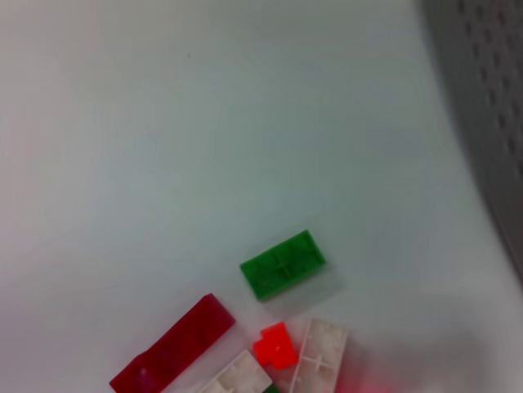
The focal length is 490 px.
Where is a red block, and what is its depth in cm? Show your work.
Position in the image: (153, 368)
Edge pixels: (160, 338), (186, 368)
Apparent size = √((186 − 160)² + (368 − 338)²) = 40 px
Physical size ≈ 1.5 cm
Distance from the camera = focal length × physical size / apparent size = 490 × 1.5 / 40 = 18.4 cm
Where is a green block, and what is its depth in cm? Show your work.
Position in the image: (291, 261)
Edge pixels: (249, 284), (317, 247)
Apparent size = √((317 − 249)² + (284 − 247)²) = 77 px
Physical size ≈ 3.2 cm
Distance from the camera = focal length × physical size / apparent size = 490 × 3.2 / 77 = 20.4 cm
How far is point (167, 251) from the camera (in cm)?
20.7
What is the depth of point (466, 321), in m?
0.206
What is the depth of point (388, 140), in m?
0.227
